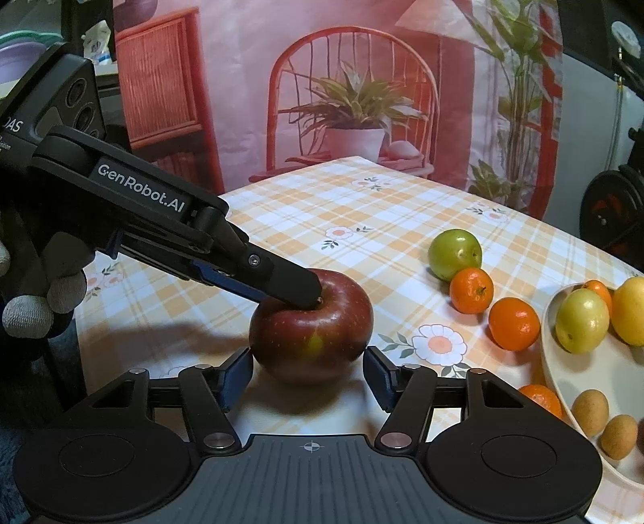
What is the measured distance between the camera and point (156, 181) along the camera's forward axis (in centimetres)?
8.4

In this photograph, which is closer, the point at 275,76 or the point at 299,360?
the point at 299,360

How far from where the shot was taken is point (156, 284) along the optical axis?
26.8 cm

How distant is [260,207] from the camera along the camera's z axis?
396 millimetres

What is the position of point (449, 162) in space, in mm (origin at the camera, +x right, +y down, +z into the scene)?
(370, -313, 682)

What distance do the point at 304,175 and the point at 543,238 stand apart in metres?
0.396

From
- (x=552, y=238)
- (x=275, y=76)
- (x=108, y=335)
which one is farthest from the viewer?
(x=275, y=76)

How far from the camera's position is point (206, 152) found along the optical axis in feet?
1.957

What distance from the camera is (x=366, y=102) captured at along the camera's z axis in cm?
57.4

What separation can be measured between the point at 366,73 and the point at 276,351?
0.650 metres

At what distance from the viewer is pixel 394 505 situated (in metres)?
0.039

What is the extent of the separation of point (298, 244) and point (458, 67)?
0.645 meters

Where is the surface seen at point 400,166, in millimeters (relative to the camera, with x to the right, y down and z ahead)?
(226, -282, 673)

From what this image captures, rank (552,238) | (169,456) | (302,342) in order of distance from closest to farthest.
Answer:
1. (169,456)
2. (302,342)
3. (552,238)

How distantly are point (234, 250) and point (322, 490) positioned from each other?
90 mm

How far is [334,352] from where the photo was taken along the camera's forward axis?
123 millimetres

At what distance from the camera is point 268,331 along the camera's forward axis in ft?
0.410

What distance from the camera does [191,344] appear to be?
0.203 metres

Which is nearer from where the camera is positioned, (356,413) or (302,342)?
(302,342)

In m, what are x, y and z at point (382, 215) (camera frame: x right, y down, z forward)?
(0.091, -0.081, 0.355)

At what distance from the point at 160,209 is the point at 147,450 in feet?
0.234

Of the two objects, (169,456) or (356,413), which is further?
(356,413)

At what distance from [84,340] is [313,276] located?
22.3 centimetres
